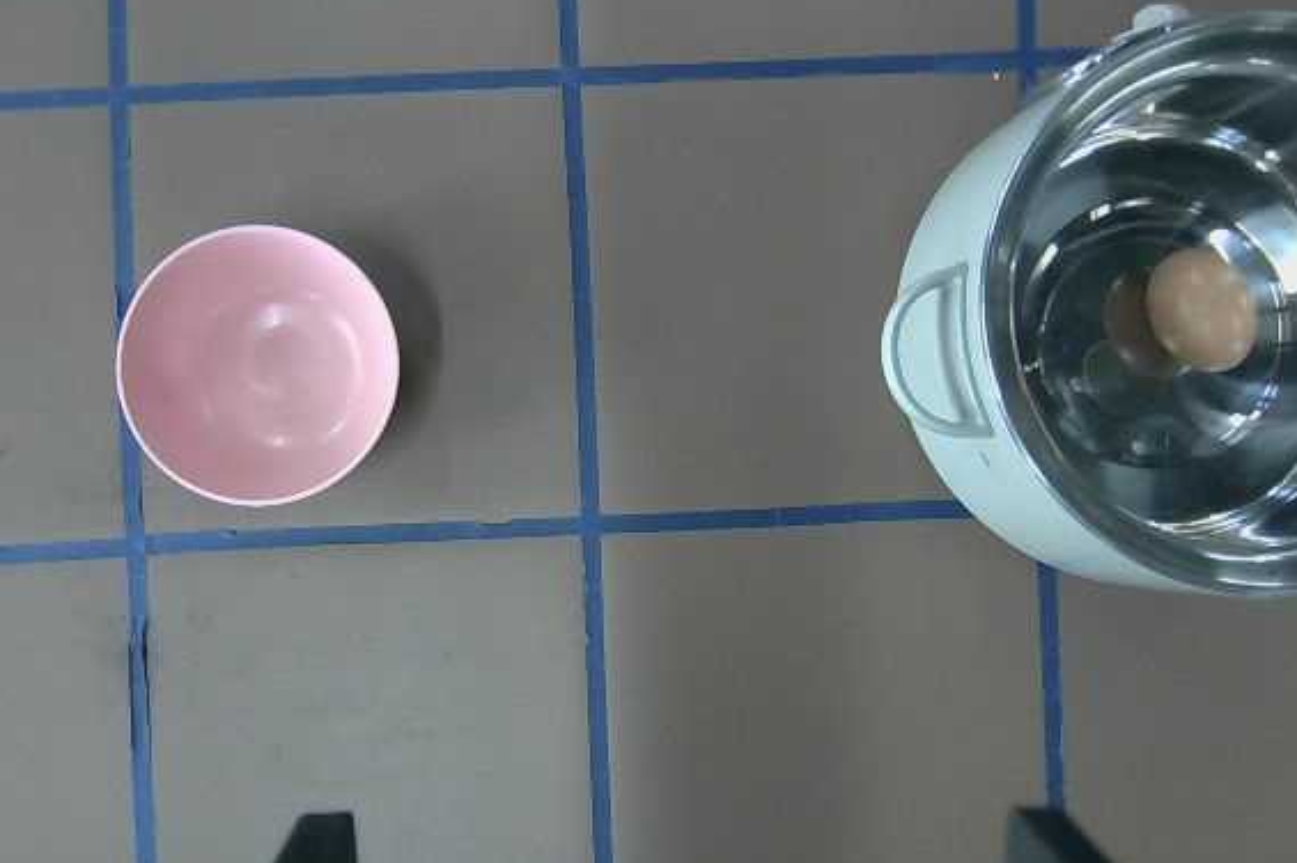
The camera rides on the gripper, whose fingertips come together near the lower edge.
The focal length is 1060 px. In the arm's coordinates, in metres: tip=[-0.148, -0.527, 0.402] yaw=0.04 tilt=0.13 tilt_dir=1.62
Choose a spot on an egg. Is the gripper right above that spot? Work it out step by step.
Egg: pixel (1199, 299)
Spot straight below the gripper: (618, 578)
Gap right in the image ~ 0.263 m
Gap up in the image ~ 0.130 m
Image right, in the arm's axes = (cos(yaw), sin(yaw)) = (cos(0.04), sin(0.04)) = (0.999, 0.040)
Image up, in the arm's axes = (-sin(yaw), cos(yaw)) = (-0.040, 0.999)
Move = gap right * image right + gap up * image up = 0.263 * (0.999, 0.040) + 0.130 * (-0.040, 0.999) = (0.258, 0.140) m
Target = tip + move = (-0.148, -0.527) + (0.258, 0.140) = (0.110, -0.387) m
Length of the move = sqrt(0.258**2 + 0.140**2) = 0.294 m
Lined up (within 0.02 m)? 0.294 >= 0.02, so no
